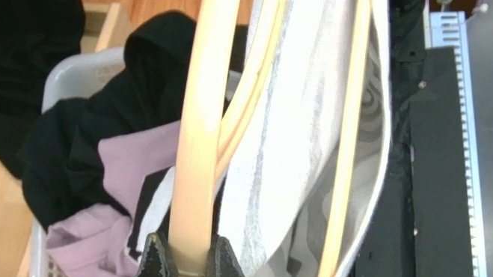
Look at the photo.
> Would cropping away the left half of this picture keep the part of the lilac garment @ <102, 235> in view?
no
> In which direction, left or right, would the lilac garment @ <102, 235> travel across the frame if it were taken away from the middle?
left
